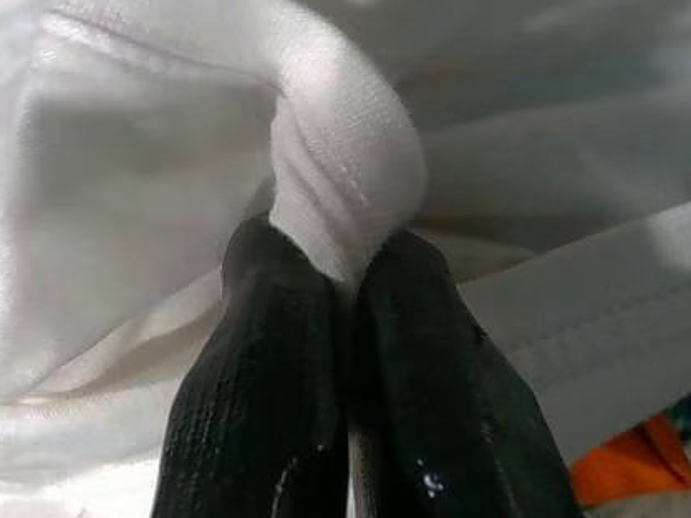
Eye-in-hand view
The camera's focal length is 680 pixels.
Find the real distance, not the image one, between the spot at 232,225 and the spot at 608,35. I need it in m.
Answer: 0.068
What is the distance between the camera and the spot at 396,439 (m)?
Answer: 0.063
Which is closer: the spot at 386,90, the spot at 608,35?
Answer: spot at 386,90
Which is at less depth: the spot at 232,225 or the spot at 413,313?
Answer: spot at 413,313
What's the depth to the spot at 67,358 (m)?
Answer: 0.091
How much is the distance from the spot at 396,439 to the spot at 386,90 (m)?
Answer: 0.038
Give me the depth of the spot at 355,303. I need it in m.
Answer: 0.076
